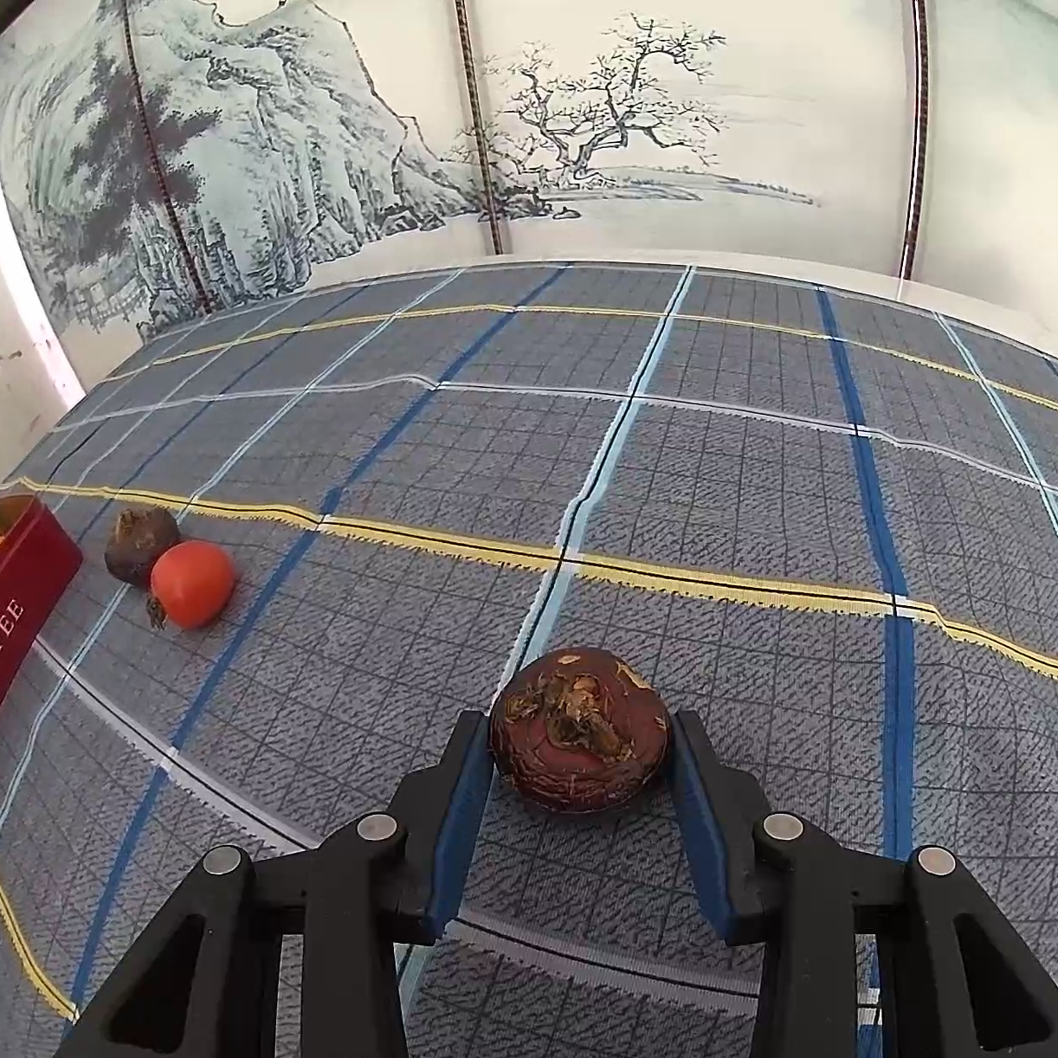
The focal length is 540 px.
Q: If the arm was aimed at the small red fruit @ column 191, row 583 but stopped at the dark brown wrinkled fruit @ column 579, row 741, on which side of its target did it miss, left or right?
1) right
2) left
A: 1
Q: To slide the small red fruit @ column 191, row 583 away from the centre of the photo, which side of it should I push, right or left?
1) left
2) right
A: 2
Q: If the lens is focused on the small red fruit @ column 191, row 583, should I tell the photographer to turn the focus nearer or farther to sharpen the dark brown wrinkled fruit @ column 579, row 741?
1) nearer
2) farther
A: 1
